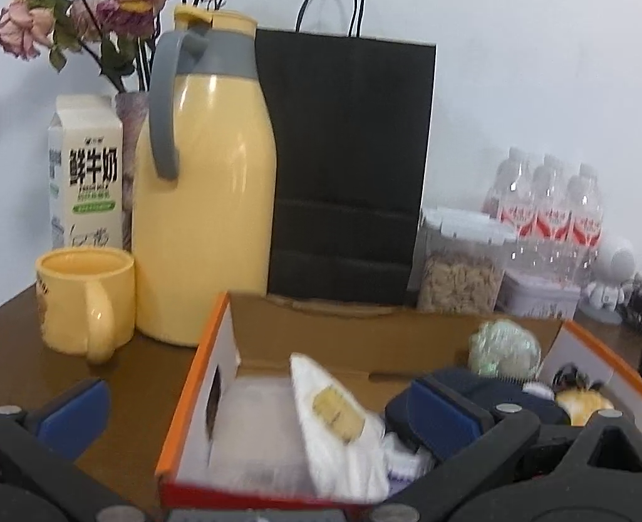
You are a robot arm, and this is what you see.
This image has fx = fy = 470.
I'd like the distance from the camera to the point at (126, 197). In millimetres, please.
504 mm
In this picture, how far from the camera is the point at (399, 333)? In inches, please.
15.7 in
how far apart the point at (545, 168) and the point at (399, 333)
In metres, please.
0.401 m
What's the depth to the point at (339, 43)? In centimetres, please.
49.6 cm
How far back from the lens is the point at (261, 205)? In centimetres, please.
43.4 cm
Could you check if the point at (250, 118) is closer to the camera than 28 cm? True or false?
false
